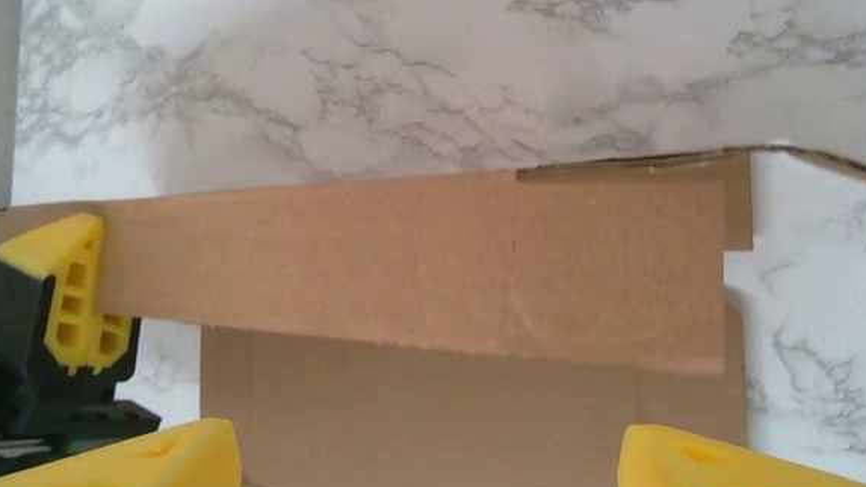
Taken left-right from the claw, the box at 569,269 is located 3.5 centimetres to the right.
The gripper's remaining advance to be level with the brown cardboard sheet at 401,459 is 20.1 centimetres.
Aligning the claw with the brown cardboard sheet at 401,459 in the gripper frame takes 1.8 centimetres to the left and 21.3 centimetres down.
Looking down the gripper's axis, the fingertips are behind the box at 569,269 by 6.2 centimetres.
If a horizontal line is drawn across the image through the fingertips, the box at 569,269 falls above it.
